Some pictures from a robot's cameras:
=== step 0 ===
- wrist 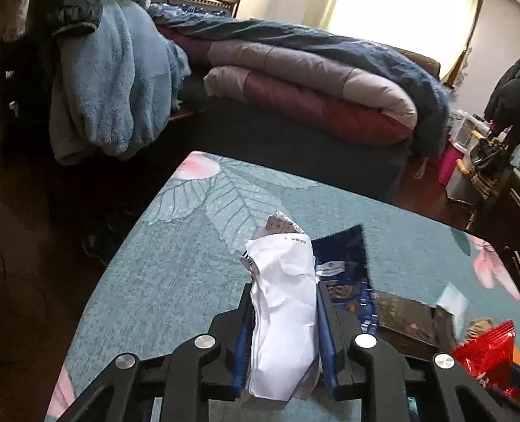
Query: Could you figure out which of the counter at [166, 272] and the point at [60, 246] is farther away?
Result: the point at [60, 246]
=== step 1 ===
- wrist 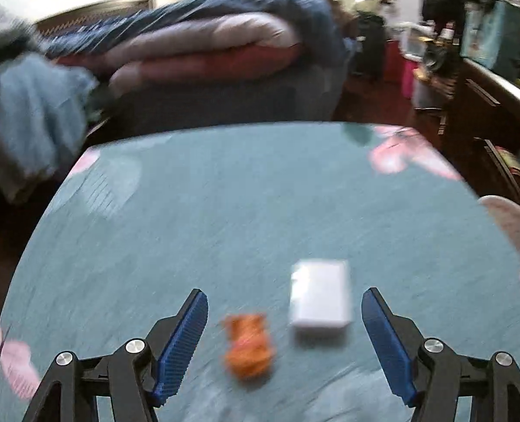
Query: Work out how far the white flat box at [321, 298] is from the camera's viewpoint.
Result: 16.3 centimetres
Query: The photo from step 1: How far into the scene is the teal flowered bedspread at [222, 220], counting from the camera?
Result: 24.7 centimetres
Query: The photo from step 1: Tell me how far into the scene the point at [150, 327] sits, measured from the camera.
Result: 17.0 centimetres
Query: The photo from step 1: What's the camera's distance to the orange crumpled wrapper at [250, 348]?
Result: 14.1 centimetres
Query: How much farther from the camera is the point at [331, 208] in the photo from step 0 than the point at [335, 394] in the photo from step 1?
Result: 19.8 centimetres
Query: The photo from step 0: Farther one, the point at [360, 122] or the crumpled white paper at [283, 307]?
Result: the point at [360, 122]
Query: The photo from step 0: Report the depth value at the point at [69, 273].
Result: 69.9 centimetres
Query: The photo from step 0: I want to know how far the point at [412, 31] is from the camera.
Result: 206.5 centimetres
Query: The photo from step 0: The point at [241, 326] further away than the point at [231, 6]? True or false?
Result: false
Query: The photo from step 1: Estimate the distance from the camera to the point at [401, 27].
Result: 179.9 centimetres
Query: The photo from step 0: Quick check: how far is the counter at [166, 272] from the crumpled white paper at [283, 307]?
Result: 13.8 centimetres
